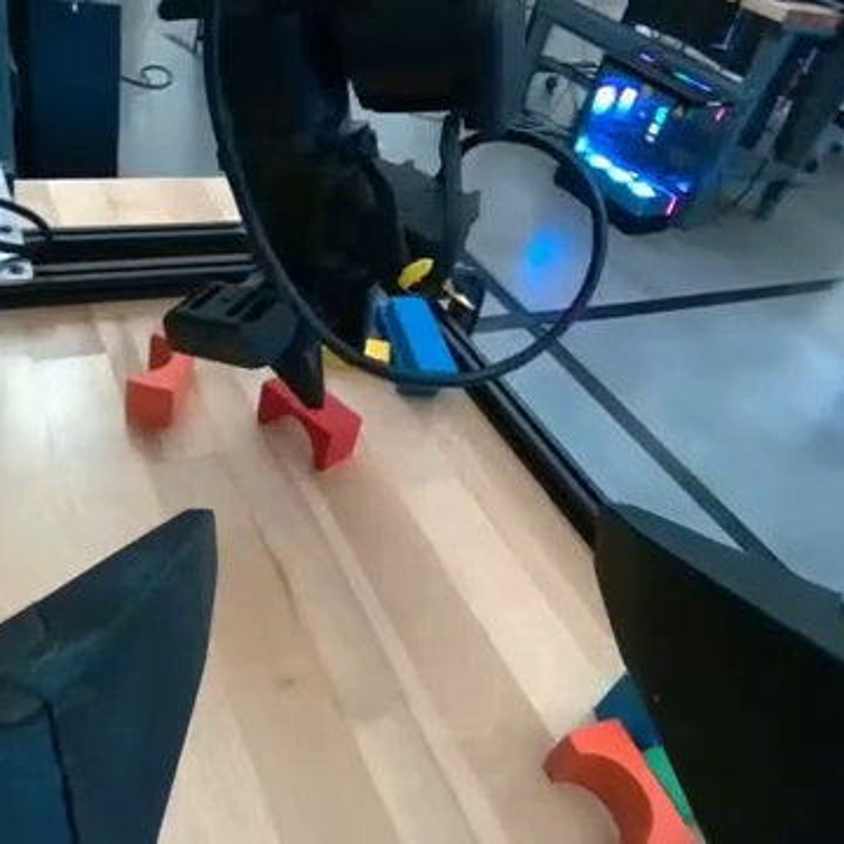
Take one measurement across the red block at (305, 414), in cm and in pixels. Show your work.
Actual span ~ 7.1 cm
Edges: (265, 381), (351, 453)
Span in the image = sqrt((351 - 265)**2 + (453 - 381)**2) = 112 px
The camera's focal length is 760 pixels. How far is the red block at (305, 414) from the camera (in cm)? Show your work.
Distance from the camera = focal length * actual span / span in the image = 760 * 7.1 / 112 = 48.2 cm
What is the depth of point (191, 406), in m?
0.489
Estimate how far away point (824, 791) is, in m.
0.063
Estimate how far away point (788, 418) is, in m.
2.190
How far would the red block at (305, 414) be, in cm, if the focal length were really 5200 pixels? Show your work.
Distance from the camera = focal length * actual span / span in the image = 5200 * 7.1 / 112 = 329.6 cm
